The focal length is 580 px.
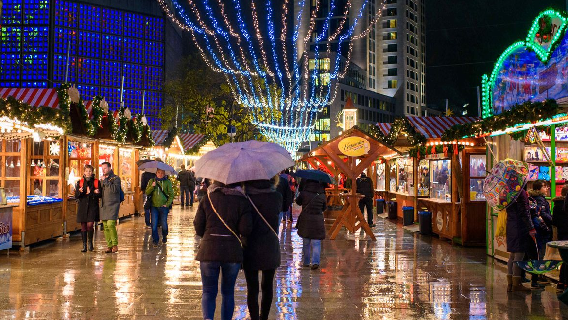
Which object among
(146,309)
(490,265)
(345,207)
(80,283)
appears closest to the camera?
(146,309)

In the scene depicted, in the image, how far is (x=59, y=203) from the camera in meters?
12.8

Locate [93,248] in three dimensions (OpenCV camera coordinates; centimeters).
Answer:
(-361, 167, 1088)

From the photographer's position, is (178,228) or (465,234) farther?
(178,228)

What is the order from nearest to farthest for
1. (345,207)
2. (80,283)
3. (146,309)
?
(146,309) → (80,283) → (345,207)

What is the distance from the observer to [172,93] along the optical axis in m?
40.8

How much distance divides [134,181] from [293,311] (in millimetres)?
15252

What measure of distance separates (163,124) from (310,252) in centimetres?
3441

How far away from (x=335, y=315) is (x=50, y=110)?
7903mm

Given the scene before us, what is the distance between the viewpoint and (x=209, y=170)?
15.7 feet

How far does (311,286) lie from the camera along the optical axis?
7644 millimetres

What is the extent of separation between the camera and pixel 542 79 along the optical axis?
953 centimetres

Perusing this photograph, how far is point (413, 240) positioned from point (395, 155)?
4.61m

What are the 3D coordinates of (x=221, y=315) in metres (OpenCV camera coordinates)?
(-0.53, 1.33, 4.92)

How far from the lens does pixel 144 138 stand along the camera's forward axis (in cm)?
2013

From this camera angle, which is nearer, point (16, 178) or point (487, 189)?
point (487, 189)

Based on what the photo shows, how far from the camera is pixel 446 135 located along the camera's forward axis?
492 inches

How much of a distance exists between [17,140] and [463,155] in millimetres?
9468

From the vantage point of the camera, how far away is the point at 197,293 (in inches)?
278

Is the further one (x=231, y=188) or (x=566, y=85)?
(x=566, y=85)

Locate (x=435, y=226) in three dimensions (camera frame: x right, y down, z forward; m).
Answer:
(3.66, 1.60, 14.03)

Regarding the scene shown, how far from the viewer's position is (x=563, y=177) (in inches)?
418

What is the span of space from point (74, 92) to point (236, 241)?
31.2 feet
